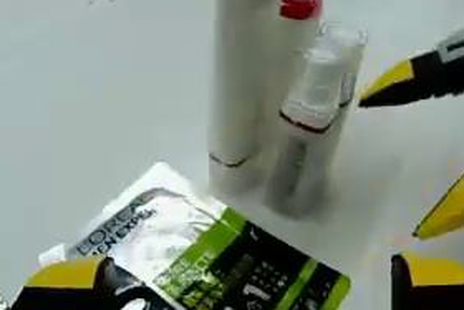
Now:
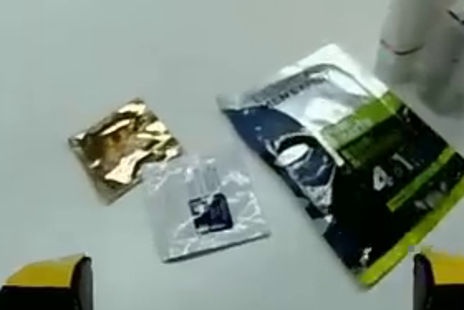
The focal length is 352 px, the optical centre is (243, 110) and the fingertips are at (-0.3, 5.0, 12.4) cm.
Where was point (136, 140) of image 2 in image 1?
out of view
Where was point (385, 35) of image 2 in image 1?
[211, 147]
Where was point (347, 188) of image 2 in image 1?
out of view
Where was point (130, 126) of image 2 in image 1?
out of view
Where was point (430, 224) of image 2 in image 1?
out of view
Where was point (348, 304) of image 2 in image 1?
out of view
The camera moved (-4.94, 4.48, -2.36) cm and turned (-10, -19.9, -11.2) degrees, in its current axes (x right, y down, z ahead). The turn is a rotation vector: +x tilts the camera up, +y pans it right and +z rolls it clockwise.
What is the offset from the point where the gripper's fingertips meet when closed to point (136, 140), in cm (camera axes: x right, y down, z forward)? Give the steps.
In image 1: out of view, so can't triangulate
Depth by eye: about 23.0 cm
Right of the camera: about -7.2 cm
Down from the camera: about 2.0 cm
From the fingertips = (right, down, depth) - fingertips = (-7.2, 2.0, 23.0) - (-0.3, 5.0, 12.4) = (-6.9, -3.0, 10.6) cm
Would the fingertips close on that exact spot? no
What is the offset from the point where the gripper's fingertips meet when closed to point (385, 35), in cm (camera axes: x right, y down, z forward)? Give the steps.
In image 1: (211, 147)
Lens distortion: too large to triangulate
Depth by eye: about 24.5 cm
Right of the camera: about 10.7 cm
Down from the camera: about -5.6 cm
From the fingertips = (right, down, depth) - fingertips = (10.7, -5.6, 24.5) - (-0.3, 5.0, 12.4) = (11.0, -10.6, 12.1) cm
Would the fingertips close on that exact spot? no
